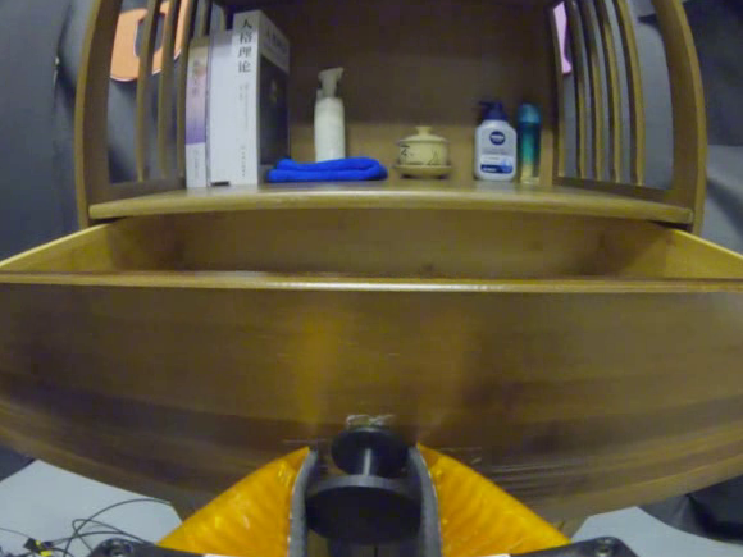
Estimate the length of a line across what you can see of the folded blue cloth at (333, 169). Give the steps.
True span ≈ 14.3 cm
Edges: (268, 172), (386, 168)
Span in pixels = √((386 − 268)² + (172 − 168)²) = 118 px
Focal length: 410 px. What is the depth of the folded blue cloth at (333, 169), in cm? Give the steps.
Depth = focal length × true span ÷ span in pixels = 410 × 14.3 ÷ 118 = 49.7 cm
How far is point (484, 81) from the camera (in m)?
0.56
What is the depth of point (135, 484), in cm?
15.6
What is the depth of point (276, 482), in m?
0.11
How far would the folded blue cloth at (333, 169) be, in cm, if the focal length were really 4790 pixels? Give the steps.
Depth = focal length × true span ÷ span in pixels = 4790 × 14.3 ÷ 118 = 580.5 cm
